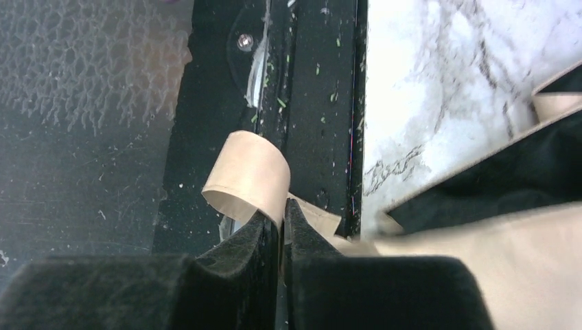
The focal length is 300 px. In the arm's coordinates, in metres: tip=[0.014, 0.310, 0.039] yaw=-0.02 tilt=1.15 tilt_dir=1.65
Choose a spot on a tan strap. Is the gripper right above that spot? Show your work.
Tan strap: pixel (248, 175)
Spot straight below the gripper: (282, 204)
Gap right in the picture ≈ -0.007 m
Gap up in the picture ≈ 0.009 m
Picture right, in the arm's axes = (cos(yaw), sin(yaw)) = (cos(-0.02), sin(-0.02)) = (1.000, -0.020)
Picture up, in the arm's axes = (-sin(yaw), cos(yaw)) = (0.020, 1.000)
Move = gap right × picture right + gap up × picture up = -0.007 × (1.000, -0.020) + 0.009 × (0.020, 1.000) = (-0.007, 0.009) m
New position = tip + move = (0.014, 0.310) + (-0.007, 0.009) = (0.007, 0.319) m
Distance to move = √((-0.007)² + 0.009²) = 0.011 m
Lined up (within 0.02 m)? 0.011 < 0.02, so yes
